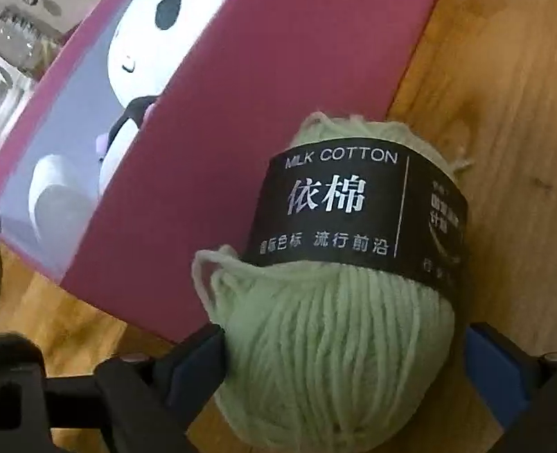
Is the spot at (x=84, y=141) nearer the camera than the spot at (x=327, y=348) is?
No

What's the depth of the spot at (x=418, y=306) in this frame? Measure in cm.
The spot at (x=418, y=306) appears at a camera distance of 12.8 centimetres.

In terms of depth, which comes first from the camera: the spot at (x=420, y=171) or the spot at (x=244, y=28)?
Of the spot at (x=420, y=171) and the spot at (x=244, y=28), the camera is closer to the spot at (x=420, y=171).

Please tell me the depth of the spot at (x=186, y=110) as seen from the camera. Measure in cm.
As far as I can tell, the spot at (x=186, y=110) is 17.6 centimetres from the camera.

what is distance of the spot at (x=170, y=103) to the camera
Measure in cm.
The spot at (x=170, y=103) is at a depth of 17.1 centimetres.

